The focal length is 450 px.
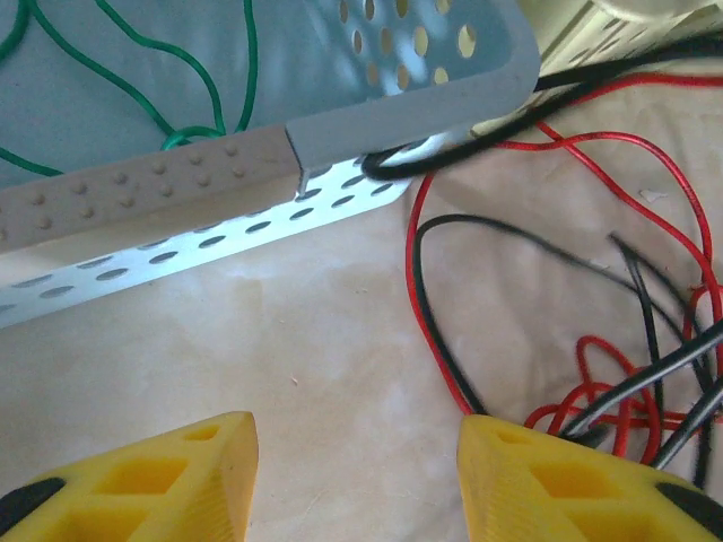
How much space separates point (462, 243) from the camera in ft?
0.592

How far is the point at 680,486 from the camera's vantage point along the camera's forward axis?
64 millimetres

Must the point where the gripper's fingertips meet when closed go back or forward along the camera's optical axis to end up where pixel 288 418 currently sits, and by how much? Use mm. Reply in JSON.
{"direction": "forward", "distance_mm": 54}

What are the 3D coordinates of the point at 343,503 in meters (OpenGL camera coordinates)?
(-0.003, -0.074, -0.144)

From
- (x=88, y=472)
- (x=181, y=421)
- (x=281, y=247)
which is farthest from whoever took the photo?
(x=281, y=247)

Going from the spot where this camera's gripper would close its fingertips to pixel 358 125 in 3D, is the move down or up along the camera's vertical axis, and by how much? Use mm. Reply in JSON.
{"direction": "up", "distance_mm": 63}

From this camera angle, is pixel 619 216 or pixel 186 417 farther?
pixel 619 216

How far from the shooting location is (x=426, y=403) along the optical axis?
0.522ft

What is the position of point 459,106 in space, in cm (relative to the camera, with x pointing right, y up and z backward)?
(2.2, 3.5, -9.2)

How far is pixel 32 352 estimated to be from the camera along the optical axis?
0.451ft

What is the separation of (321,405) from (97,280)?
80mm

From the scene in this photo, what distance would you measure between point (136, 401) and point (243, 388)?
0.033 m

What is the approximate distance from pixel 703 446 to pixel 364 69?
20.1 cm

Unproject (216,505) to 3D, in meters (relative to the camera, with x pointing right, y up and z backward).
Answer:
(-0.022, -0.037, -0.070)

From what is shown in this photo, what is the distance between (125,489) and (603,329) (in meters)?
0.180

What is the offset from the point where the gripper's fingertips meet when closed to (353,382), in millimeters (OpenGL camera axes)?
(-1, -3, -62)

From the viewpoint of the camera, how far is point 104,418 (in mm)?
137

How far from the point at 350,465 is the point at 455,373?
0.050m

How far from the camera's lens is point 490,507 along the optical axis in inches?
2.92

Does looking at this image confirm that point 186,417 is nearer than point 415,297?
Yes

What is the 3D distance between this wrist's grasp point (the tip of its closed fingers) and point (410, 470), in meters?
0.069

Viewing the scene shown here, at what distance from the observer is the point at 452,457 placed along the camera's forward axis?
155 mm

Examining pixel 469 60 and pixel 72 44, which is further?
pixel 72 44

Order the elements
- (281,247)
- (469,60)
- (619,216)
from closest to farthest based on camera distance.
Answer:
1. (469,60)
2. (281,247)
3. (619,216)

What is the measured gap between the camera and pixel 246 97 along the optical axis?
0.501 feet

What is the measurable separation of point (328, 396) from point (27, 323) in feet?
0.325

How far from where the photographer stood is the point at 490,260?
181mm
